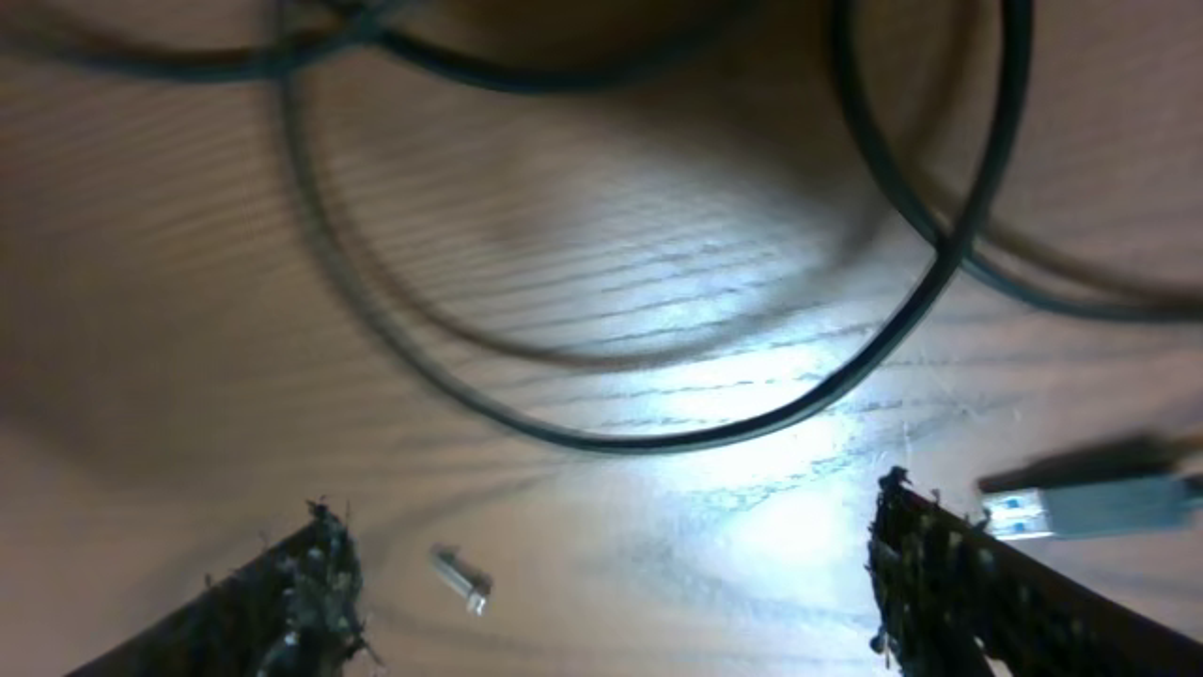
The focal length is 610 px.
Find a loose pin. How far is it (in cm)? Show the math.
Position in the image: (455, 578)
Edge pixels: (437, 544), (487, 603)
Span in the image = sqrt((487 - 437)^2 + (603 - 544)^2) = 77 px
Real span: about 2.6 cm
Distance from the camera = focal length * real span / span in the image = 610 * 2.6 / 77 = 20.6 cm
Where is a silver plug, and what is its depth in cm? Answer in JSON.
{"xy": [1081, 506], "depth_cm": 14.6}
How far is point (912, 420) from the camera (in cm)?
14.7
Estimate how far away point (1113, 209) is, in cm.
12.1
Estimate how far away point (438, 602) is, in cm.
20.4
